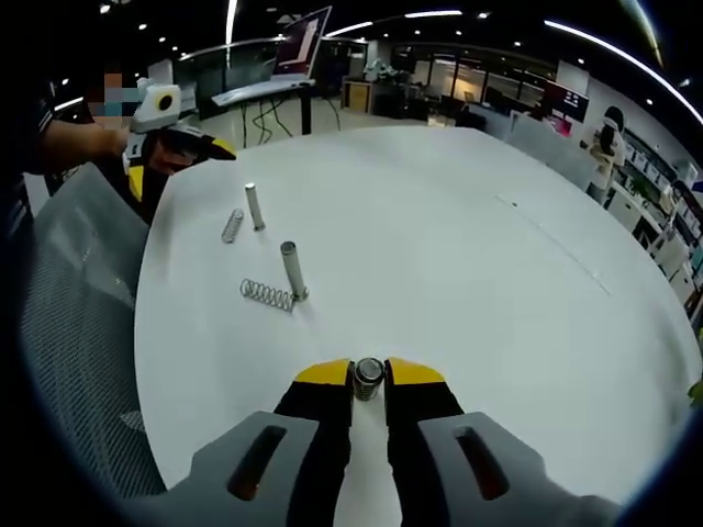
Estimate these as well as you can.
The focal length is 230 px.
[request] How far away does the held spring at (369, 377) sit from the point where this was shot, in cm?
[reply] About 11.1 centimeters from the camera.
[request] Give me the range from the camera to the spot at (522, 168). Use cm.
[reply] I'd estimate 55.7 centimeters.
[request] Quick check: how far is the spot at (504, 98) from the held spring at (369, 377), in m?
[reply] 4.863 meters
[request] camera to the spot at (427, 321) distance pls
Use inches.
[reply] About 7.3 inches.
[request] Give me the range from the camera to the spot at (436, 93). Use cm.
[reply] The camera is 374.9 centimeters from the spot at (436, 93).
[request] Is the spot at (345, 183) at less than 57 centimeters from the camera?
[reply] Yes
